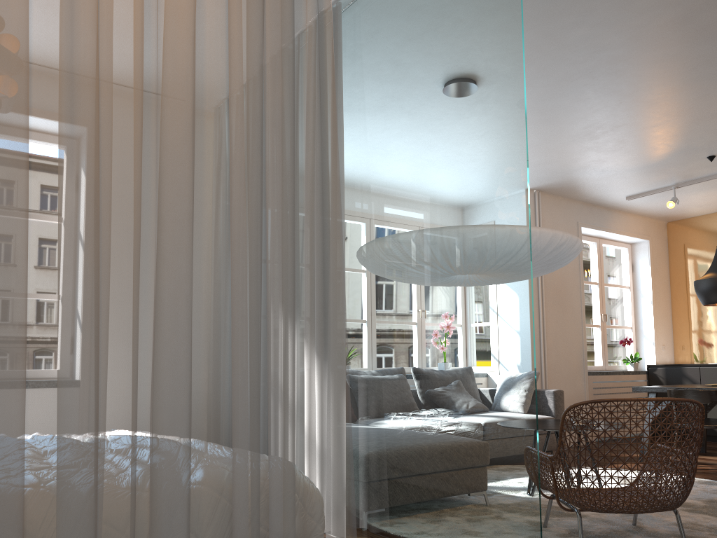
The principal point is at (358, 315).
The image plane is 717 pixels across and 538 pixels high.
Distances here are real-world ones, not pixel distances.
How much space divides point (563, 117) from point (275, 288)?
3.95 meters

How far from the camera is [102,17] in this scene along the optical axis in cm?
141

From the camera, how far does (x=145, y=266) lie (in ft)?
4.90

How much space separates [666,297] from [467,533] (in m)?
6.88

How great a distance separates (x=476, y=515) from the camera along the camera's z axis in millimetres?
2395

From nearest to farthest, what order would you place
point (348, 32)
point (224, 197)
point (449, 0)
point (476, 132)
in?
point (224, 197) → point (476, 132) → point (449, 0) → point (348, 32)

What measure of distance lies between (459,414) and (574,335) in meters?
4.92

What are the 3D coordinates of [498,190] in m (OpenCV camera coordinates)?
(0.54, -0.48, 2.37)

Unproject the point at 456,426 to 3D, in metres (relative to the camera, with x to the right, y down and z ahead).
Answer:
(0.40, 0.45, 2.51)

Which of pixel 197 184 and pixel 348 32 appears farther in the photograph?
pixel 348 32

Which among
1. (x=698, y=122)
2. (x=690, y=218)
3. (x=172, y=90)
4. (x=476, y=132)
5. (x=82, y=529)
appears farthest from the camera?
(x=690, y=218)

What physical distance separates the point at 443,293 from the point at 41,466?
5.62ft

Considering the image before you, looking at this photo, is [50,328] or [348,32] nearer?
[50,328]

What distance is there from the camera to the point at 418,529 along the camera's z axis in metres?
2.67

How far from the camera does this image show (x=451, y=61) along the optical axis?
2617 mm

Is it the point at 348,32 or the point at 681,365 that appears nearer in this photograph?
the point at 348,32

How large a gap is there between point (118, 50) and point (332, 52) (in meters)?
0.64

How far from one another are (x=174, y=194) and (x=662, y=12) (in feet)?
10.4

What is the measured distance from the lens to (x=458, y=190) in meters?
2.55

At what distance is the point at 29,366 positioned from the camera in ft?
4.20

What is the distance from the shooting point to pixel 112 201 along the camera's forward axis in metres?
1.39

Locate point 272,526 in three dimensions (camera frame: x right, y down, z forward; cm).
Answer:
(-22, 53, 155)

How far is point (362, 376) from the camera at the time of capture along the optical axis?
3.06 meters
